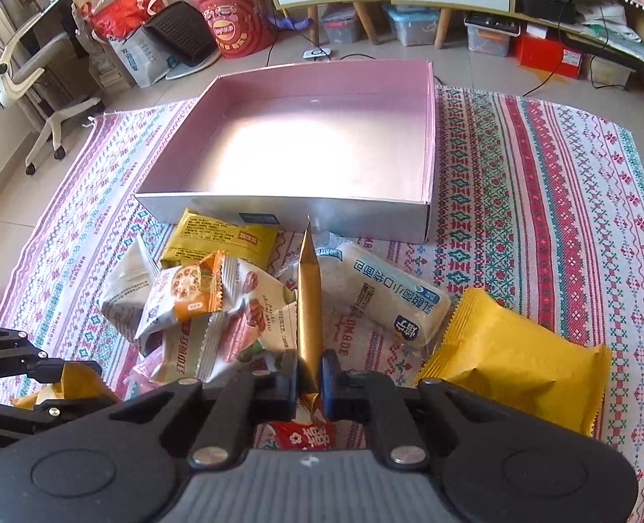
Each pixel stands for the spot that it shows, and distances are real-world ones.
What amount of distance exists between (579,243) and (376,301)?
17.9 centimetres

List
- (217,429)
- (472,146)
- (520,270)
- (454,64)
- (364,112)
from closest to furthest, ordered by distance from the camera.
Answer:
1. (217,429)
2. (520,270)
3. (472,146)
4. (364,112)
5. (454,64)

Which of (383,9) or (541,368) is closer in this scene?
(541,368)

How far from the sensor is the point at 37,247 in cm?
35.3

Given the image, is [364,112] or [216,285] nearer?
[216,285]

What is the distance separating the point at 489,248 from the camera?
0.225m

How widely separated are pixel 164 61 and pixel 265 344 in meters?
1.612

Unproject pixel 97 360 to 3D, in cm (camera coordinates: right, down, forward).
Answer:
(-20.8, 8.9, 25.0)

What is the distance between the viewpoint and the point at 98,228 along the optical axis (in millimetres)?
335

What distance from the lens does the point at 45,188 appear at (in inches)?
44.11

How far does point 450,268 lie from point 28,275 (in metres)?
0.510

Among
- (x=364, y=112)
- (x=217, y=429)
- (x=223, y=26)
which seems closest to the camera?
(x=217, y=429)

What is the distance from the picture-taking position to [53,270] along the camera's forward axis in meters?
0.324

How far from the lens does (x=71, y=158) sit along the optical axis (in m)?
1.168

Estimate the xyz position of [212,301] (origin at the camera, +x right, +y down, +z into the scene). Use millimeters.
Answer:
(-62, 22, 183)

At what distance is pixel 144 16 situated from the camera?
102.7 cm

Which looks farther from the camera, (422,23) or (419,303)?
(422,23)

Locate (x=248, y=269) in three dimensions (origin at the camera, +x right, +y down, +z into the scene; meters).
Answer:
(-0.043, 0.005, 0.194)

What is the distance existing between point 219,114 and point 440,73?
807 mm

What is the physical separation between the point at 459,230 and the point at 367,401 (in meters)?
0.194

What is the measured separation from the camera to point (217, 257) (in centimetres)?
20.2

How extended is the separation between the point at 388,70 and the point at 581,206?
232mm

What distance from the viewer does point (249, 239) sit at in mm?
238
